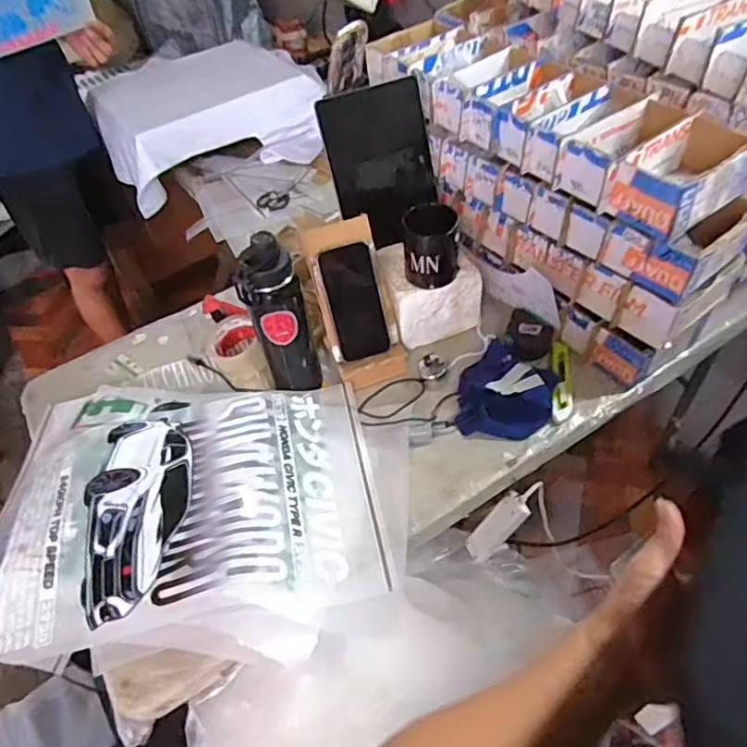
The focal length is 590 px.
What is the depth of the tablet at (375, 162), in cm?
90.5
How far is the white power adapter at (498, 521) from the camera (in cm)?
87.5
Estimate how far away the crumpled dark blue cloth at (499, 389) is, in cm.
85.7
